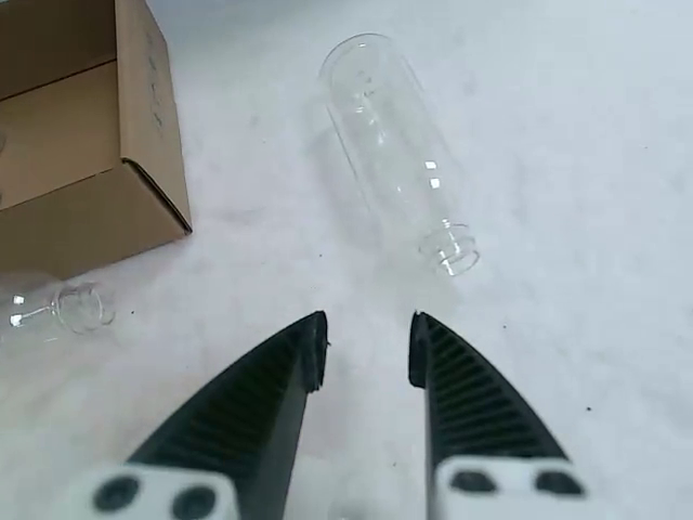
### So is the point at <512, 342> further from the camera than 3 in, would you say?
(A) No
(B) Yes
B

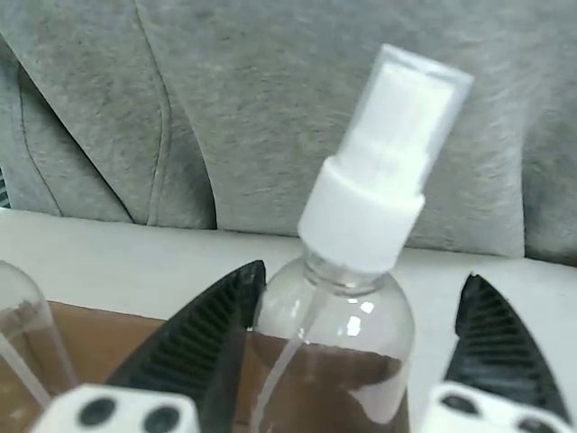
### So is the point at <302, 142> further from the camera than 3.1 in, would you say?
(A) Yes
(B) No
A

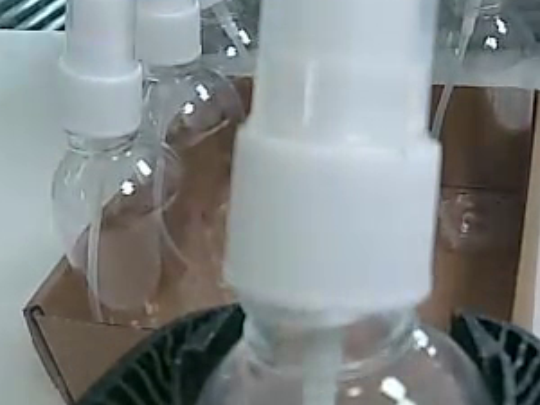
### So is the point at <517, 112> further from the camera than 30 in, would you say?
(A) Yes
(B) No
B

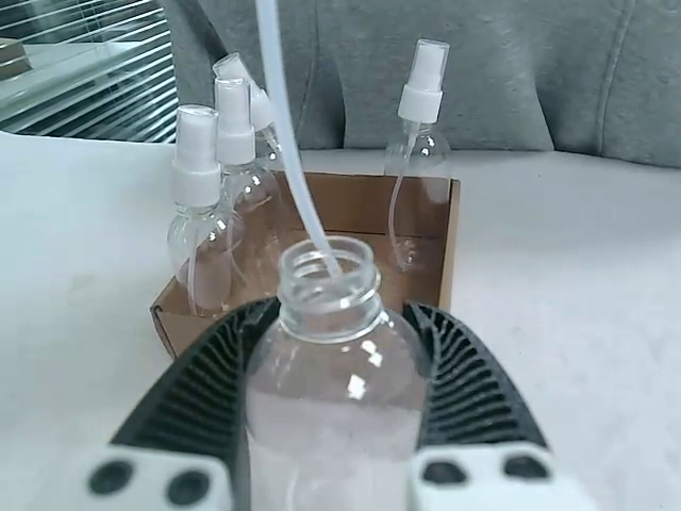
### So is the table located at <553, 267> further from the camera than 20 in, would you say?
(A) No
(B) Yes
A

